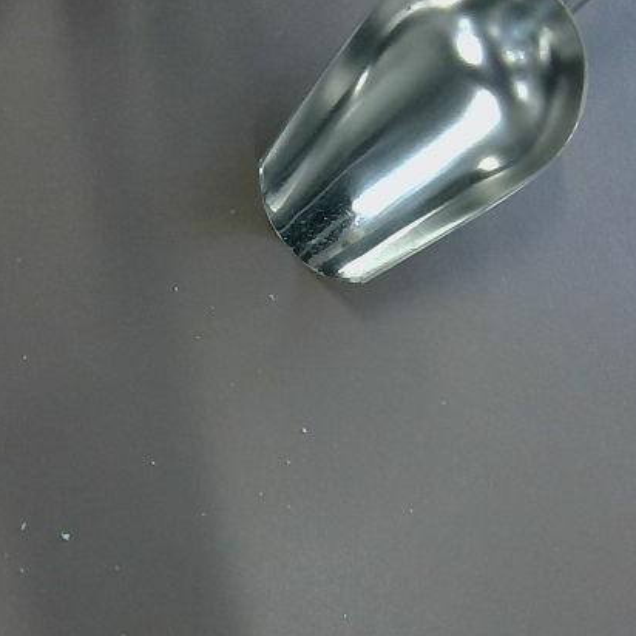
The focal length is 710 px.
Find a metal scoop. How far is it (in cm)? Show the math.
Position in the image: (429, 124)
Endpoints: (372, 13), (542, 169)
Span in the image = √((542 - 372)² + (169 - 13)²) = 231 px
True span ≈ 9.6 cm
Depth = focal length · true span / span in the image = 710 · 9.6 / 231 = 29.5 cm
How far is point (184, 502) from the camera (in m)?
0.325
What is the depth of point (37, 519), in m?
0.323
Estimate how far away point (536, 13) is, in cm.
29.5
